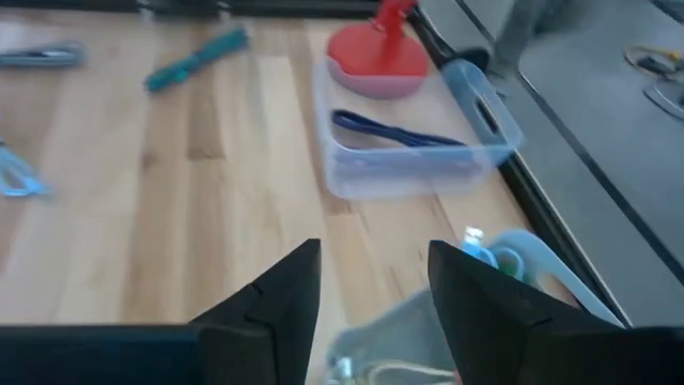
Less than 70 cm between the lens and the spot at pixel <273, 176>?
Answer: yes
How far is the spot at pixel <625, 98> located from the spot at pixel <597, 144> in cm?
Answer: Somewhere around 63.0 cm.
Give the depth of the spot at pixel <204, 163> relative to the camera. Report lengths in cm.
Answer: That's 35.4 cm.
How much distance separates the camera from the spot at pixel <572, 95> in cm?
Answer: It's roughly 218.7 cm from the lens.
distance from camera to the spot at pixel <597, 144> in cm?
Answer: Its depth is about 193.5 cm.
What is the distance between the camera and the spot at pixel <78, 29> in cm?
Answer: That's 44.4 cm.
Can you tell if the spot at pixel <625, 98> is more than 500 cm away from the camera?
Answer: no
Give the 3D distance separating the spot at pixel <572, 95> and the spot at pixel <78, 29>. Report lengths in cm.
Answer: I'd say 254.1 cm.
